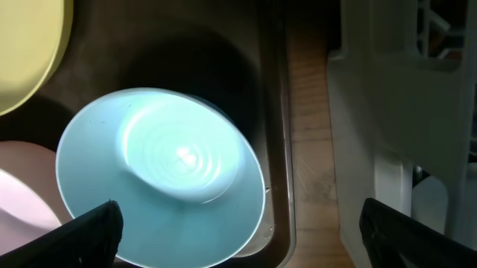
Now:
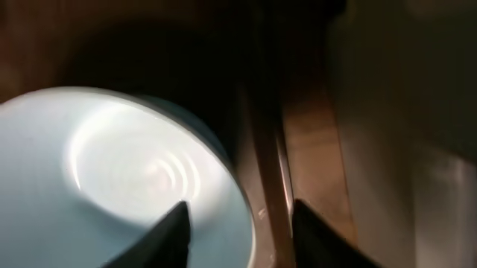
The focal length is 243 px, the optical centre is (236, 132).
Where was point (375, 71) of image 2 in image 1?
[357, 92]
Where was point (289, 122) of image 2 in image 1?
[294, 120]
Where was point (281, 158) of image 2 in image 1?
[286, 149]
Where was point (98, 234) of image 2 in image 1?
[137, 199]
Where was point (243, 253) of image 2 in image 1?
[254, 214]
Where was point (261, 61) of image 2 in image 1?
[278, 74]
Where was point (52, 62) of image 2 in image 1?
[118, 62]
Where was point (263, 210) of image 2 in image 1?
[269, 189]
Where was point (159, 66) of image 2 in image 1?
[199, 72]
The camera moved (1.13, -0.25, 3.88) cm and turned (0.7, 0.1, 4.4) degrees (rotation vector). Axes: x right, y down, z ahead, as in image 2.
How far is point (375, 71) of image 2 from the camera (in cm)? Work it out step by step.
In image 1: (357, 92)
Lens distortion: small
Without the rotation = (357, 92) rotated by (-0.7, -0.1, -4.4) degrees = (353, 86)
Shift in x = 353 − 375 = -22 px
Pixels from centre = 353 − 236 = 117 px
Depth = (focal length × move right − pixels from centre × move ahead) / shift = (243 × 1.13 − 117 × 3.88) / (-22) = (274.59 − 453.96) / (-22) = -179.37 / (-22) = 8.2 cm
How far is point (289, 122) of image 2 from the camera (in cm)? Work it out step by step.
In image 1: (294, 120)
Lens distortion: small
Without the rotation = (294, 120) rotated by (-0.7, -0.1, -4.4) degrees = (293, 119)
Shift in x = 293 − 289 = 4 px, too small to triangulate
Estimated depth ≈ 12.9 cm
